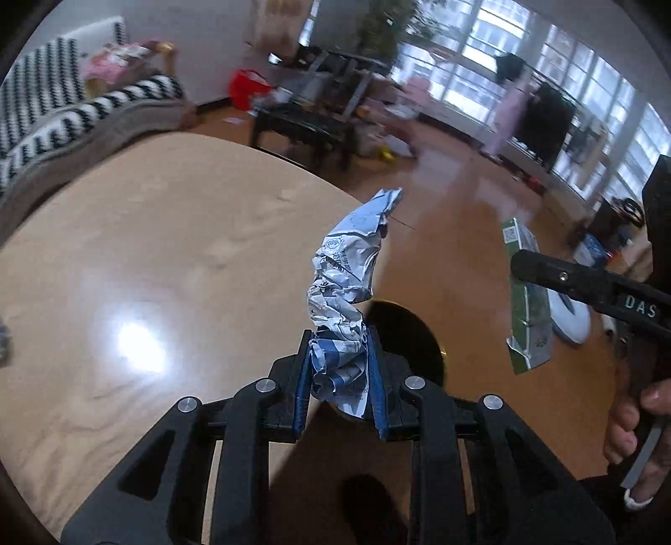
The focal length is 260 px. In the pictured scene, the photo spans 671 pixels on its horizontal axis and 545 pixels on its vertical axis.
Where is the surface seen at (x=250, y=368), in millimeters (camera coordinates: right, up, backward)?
(-64, -71, -175)

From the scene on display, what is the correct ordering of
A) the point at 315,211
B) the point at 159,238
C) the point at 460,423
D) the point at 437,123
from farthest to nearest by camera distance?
the point at 437,123
the point at 315,211
the point at 159,238
the point at 460,423

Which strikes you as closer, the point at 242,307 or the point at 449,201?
the point at 242,307

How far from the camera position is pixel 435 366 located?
1.432 ft

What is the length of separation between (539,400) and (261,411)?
3.510 feet

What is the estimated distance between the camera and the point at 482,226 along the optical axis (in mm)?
1277

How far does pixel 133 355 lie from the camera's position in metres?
0.150

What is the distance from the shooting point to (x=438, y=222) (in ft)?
3.817

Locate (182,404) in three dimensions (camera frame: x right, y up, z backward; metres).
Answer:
(-0.049, -0.042, -0.063)

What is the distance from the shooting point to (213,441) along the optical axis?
63 mm

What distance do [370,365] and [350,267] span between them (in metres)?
0.050

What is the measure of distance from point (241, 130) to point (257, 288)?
5.225 ft

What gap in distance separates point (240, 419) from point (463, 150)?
2876mm

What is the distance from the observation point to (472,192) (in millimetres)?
1552

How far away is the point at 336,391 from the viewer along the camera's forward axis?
9.6 centimetres

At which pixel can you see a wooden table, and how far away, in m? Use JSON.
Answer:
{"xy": [147, 260], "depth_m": 0.207}

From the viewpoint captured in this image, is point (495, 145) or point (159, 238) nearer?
point (159, 238)

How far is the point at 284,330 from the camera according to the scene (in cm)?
20.1
